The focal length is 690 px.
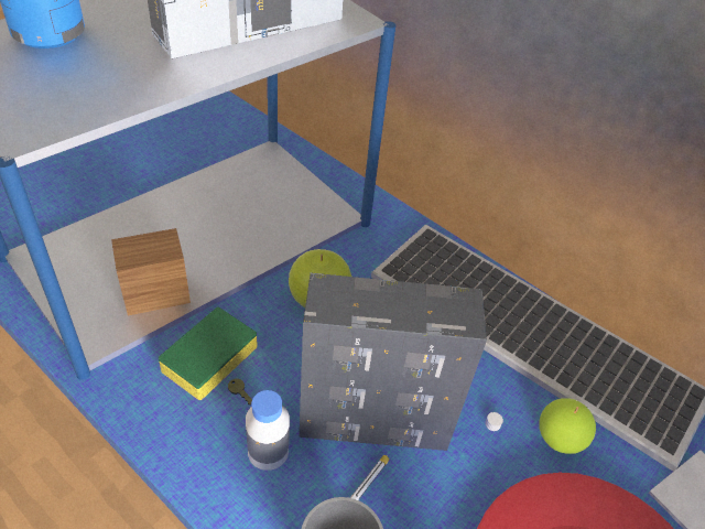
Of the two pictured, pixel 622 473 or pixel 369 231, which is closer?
pixel 622 473

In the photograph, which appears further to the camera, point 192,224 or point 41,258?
point 192,224

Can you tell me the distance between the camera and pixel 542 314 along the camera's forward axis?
897mm

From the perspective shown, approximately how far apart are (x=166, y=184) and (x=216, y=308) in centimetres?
27.3

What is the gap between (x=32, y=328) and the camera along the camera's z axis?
0.842m

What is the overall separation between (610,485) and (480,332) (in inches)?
10.18

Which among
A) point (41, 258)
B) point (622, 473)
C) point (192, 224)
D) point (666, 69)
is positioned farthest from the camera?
point (192, 224)

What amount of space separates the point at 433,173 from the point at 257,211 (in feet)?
1.253

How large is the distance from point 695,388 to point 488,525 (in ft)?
1.093

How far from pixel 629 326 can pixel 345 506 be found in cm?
66.7

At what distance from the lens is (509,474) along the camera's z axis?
0.757 metres

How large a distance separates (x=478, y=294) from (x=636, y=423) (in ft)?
0.963

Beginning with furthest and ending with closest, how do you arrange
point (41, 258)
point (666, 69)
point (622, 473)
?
point (666, 69), point (622, 473), point (41, 258)

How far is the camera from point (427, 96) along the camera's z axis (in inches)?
45.43

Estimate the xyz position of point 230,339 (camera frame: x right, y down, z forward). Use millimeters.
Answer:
(-145, 90, 815)

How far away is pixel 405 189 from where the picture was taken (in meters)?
1.313

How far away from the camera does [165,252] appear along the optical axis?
2.687 ft

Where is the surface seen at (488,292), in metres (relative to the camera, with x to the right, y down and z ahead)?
(0.183, 0.038, 0.921)

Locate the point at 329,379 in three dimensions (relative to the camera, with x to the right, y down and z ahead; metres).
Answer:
(-0.022, 0.114, 0.681)

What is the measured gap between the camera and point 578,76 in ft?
3.104

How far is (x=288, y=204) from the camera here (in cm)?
101.6

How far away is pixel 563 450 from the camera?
754 mm
